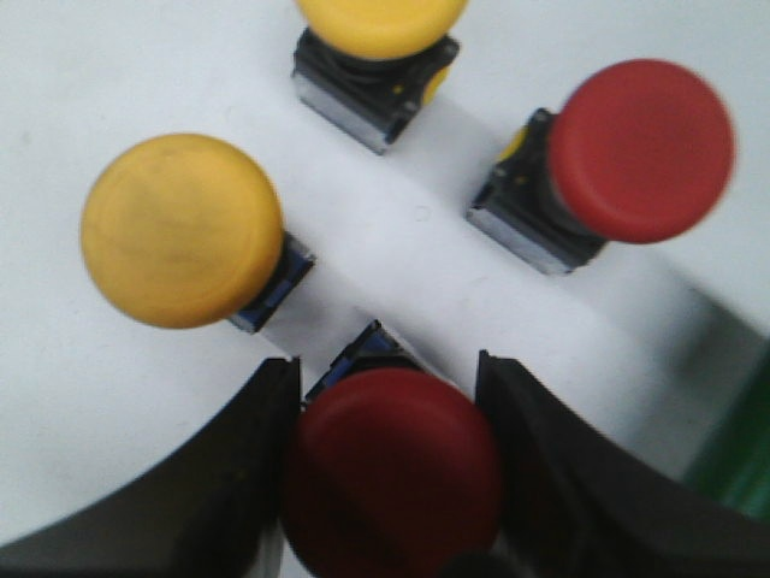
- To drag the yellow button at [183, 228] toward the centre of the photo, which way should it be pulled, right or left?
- Right
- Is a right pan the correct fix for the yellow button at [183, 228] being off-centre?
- No
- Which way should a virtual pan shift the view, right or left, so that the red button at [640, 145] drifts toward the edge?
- Left
